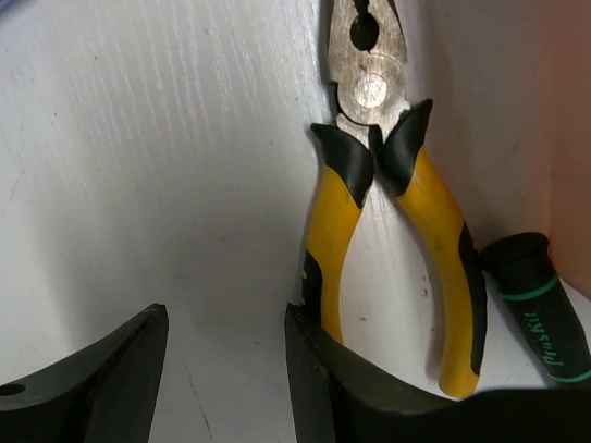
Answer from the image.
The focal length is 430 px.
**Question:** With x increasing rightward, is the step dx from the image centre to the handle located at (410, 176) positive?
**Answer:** yes

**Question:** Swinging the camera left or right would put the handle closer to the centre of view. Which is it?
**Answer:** right

